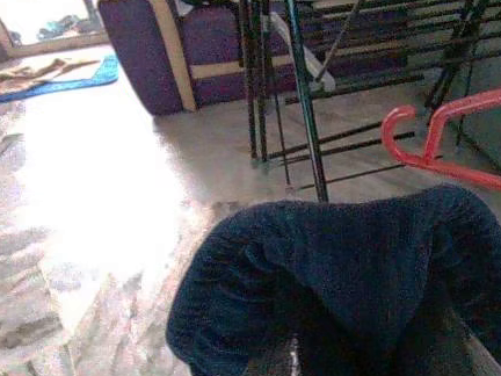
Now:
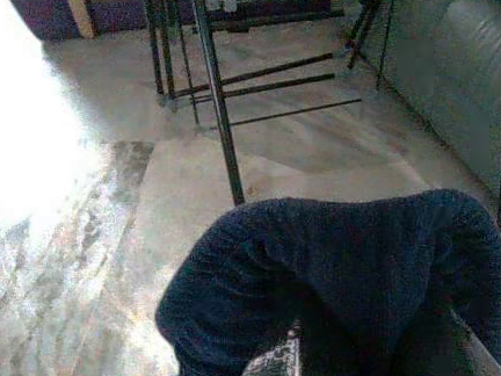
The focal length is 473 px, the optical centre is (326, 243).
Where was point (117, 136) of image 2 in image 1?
[216, 197]
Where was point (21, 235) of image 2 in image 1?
[135, 286]
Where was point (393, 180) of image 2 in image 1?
hidden
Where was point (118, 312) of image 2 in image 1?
hidden
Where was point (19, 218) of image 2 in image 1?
[133, 272]
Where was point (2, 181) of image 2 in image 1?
[120, 239]
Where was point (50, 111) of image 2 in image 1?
[159, 177]
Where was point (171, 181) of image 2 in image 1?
hidden
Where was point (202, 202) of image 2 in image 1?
hidden
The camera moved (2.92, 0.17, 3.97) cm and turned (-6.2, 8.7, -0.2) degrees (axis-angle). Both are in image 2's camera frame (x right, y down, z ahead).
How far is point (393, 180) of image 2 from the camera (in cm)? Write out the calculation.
Same point in image 1: hidden, so can't triangulate
Depth ≈ 110.4 cm
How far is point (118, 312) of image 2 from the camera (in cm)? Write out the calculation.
Same point in image 1: hidden, so can't triangulate
Depth ≈ 83.2 cm
